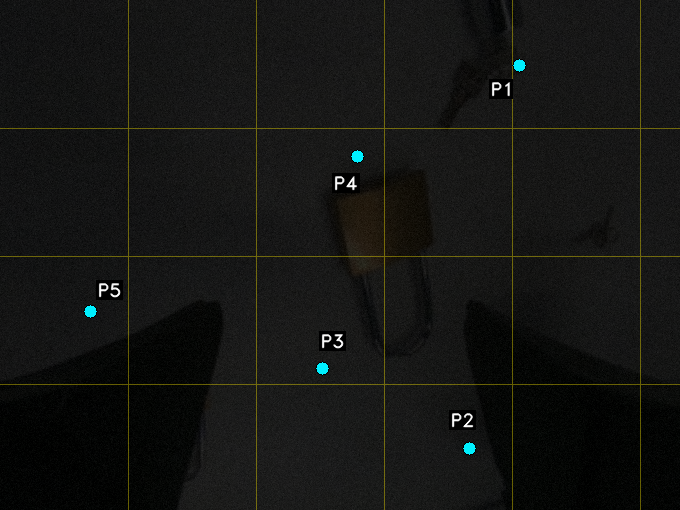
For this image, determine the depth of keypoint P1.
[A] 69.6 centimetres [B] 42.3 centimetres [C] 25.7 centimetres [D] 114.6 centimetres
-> C
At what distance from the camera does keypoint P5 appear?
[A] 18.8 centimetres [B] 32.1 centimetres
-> A
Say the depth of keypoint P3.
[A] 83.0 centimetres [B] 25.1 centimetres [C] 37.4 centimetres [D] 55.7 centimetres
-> B
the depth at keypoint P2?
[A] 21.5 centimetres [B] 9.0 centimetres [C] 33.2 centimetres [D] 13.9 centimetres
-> C
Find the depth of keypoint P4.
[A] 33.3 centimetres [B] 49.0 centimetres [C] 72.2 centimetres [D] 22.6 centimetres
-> D
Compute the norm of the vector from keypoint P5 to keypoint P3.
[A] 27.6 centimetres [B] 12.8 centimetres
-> B
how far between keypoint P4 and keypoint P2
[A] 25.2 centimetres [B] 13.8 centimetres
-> A
